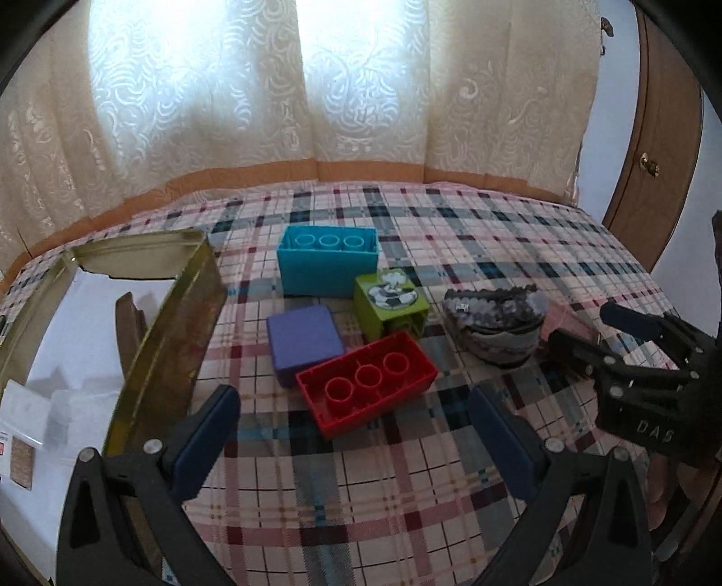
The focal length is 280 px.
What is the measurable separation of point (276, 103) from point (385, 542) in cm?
38.1

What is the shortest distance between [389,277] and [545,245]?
0.801 ft

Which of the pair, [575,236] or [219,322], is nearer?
[219,322]

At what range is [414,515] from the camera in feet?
0.327

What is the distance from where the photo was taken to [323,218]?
27.1 cm

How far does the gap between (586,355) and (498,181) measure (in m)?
0.351

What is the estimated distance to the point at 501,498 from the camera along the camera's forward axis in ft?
0.331

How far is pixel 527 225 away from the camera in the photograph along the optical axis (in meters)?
0.299

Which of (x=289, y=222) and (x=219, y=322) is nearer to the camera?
(x=219, y=322)

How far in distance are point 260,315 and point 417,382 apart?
11.3cm

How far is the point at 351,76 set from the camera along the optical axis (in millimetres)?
227

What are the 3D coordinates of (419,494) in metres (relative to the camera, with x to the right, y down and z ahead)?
(0.032, 0.089, 0.107)

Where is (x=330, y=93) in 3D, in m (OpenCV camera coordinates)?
(-0.026, -0.246, 0.244)

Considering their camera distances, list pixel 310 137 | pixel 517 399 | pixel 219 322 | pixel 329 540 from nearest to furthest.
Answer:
1. pixel 329 540
2. pixel 517 399
3. pixel 219 322
4. pixel 310 137

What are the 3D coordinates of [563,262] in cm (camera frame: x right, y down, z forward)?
(24.6, -5.4, 25.0)

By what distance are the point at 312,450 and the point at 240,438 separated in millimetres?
38

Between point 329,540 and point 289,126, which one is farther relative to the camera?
point 289,126

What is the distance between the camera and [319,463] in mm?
117

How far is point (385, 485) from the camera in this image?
4.35 inches

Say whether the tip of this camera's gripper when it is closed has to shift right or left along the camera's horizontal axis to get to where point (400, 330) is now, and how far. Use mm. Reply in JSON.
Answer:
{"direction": "right", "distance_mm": 26}

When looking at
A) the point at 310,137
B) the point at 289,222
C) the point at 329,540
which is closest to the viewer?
the point at 329,540

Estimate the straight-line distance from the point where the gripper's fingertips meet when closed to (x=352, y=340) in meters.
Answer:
0.042

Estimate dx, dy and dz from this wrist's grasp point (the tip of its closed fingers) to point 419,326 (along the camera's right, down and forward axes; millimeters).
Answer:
(40, -24, 30)

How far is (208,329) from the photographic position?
0.163m

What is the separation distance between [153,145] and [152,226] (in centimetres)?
11.0

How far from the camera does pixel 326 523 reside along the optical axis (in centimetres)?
9.6

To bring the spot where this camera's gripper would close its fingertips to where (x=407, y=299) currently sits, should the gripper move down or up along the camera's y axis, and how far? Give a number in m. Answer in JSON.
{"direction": "up", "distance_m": 0.039}
